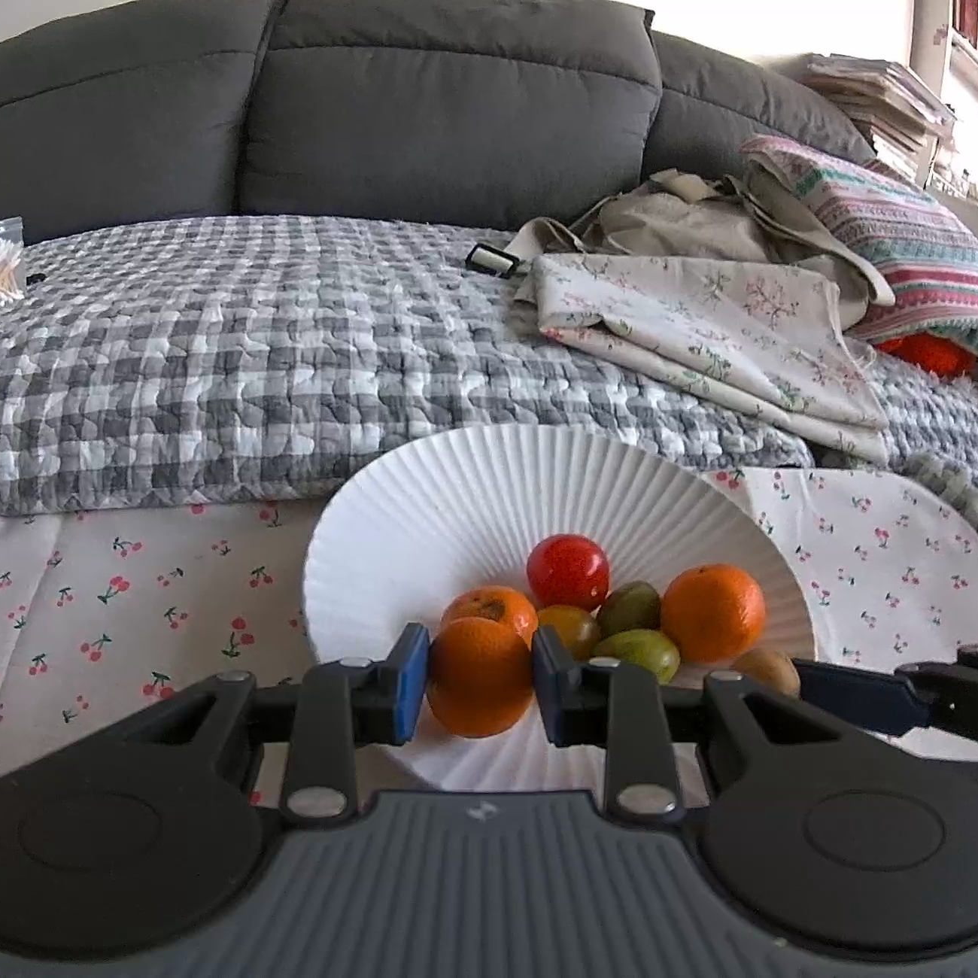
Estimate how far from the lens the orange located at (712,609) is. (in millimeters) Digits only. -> 197
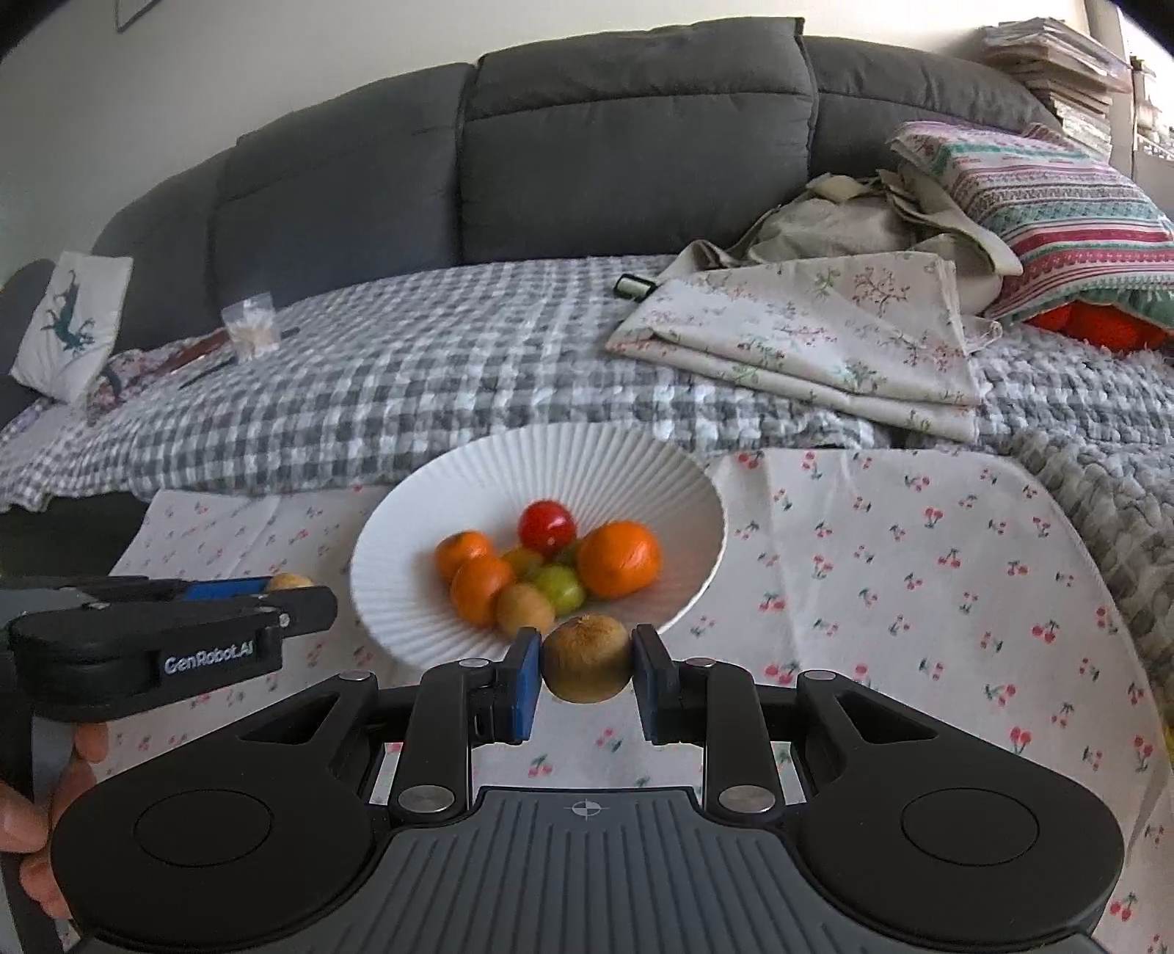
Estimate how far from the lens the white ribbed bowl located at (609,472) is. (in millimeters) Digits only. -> 359
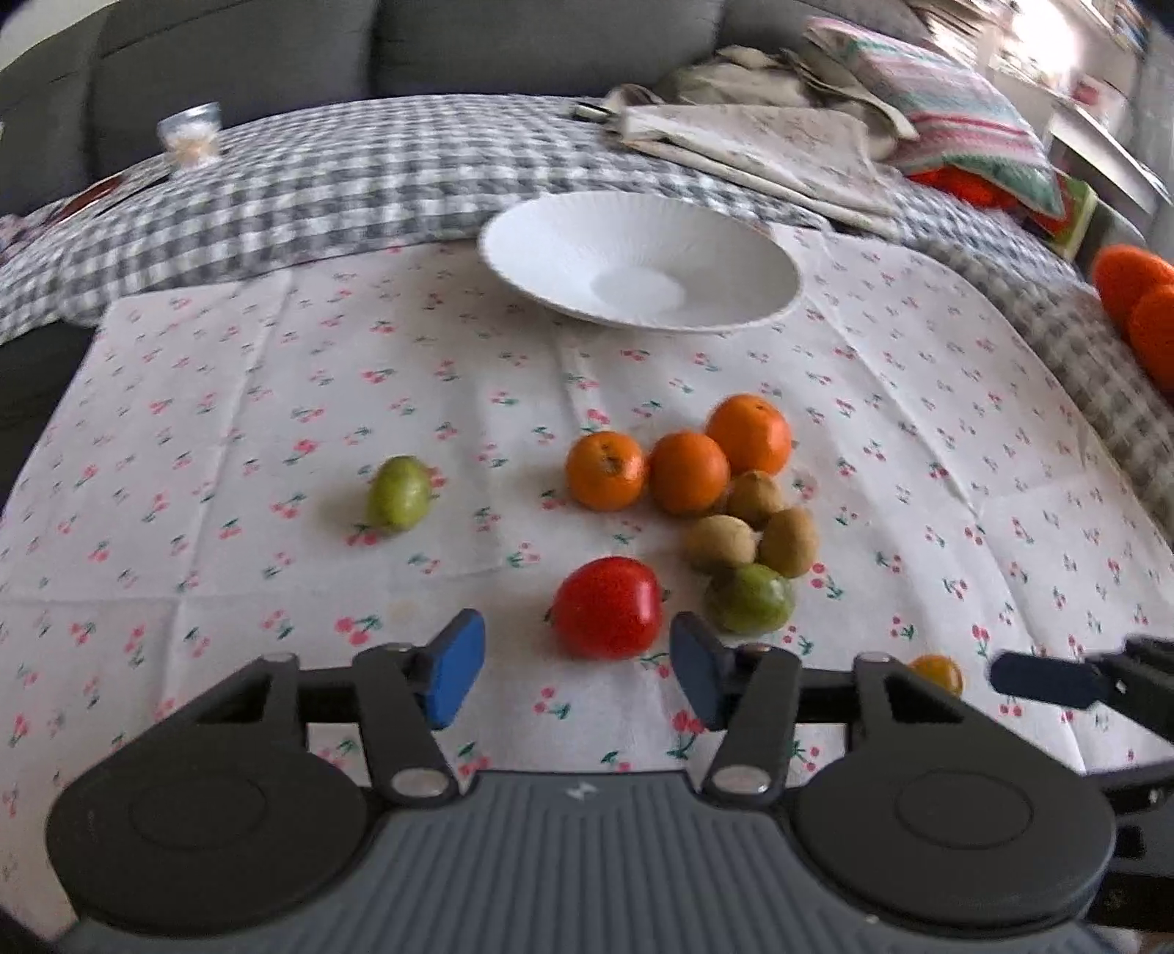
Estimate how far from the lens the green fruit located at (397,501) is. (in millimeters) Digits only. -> 213
